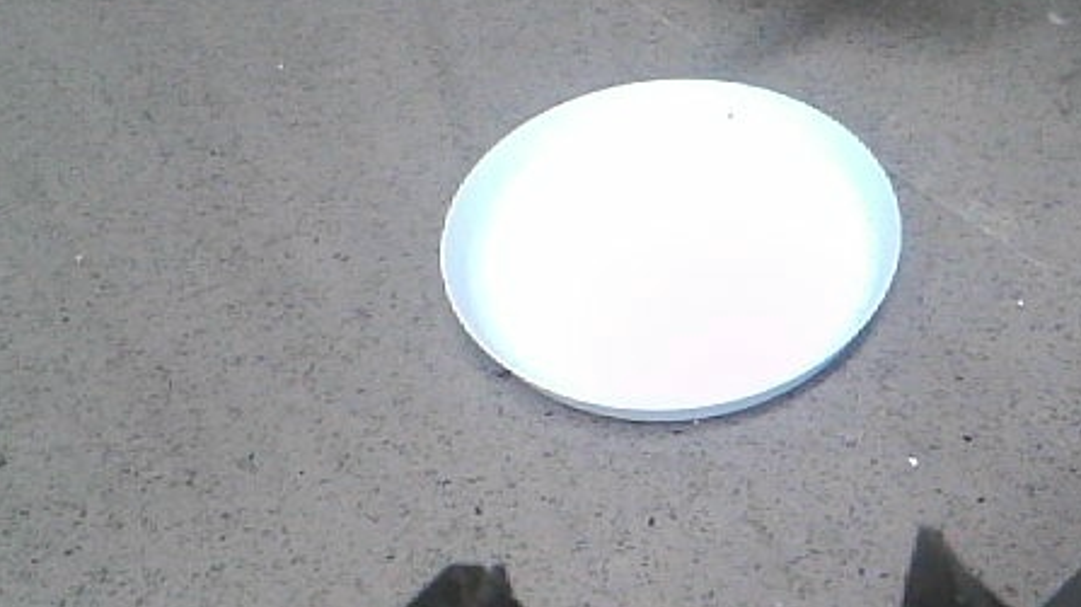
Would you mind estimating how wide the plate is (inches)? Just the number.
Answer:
7.1
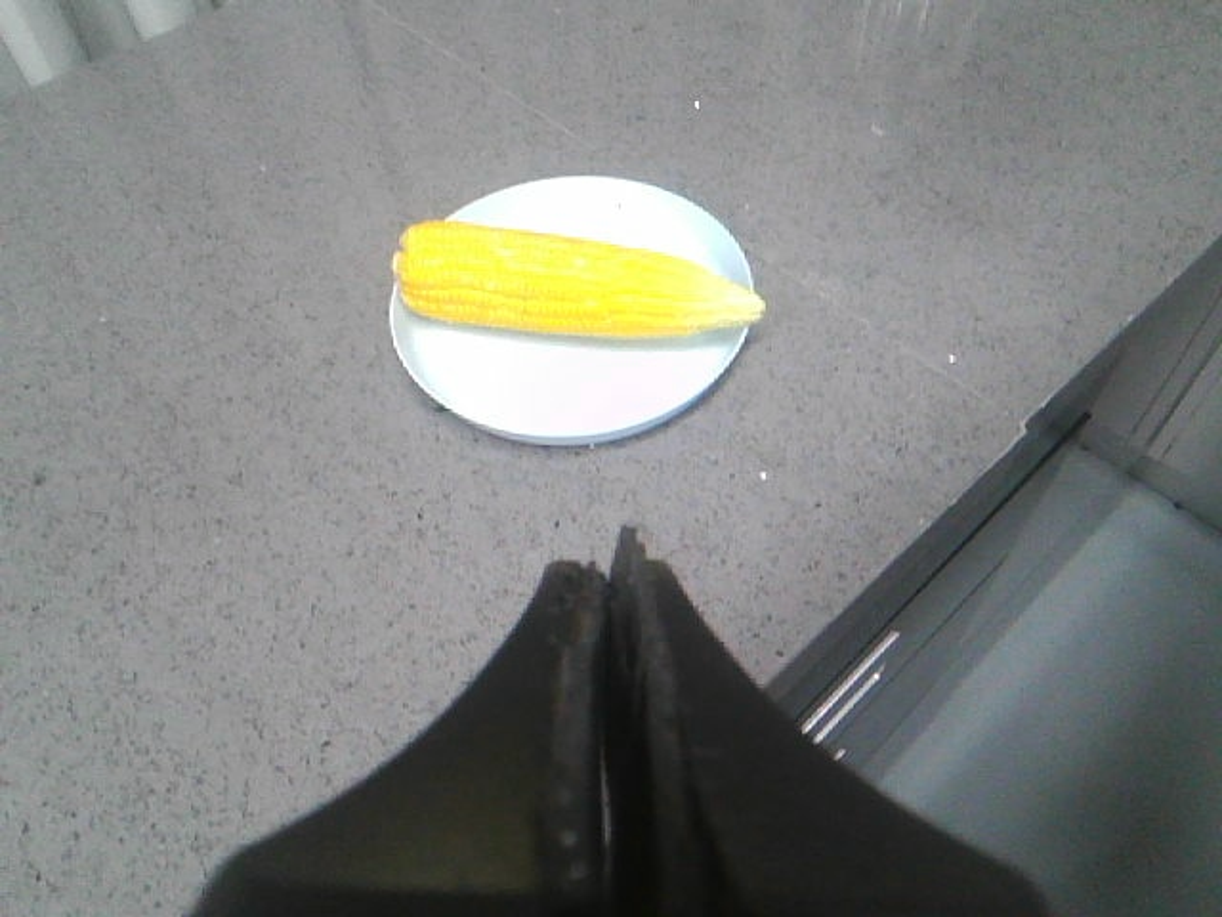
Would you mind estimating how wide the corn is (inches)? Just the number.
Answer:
1.8
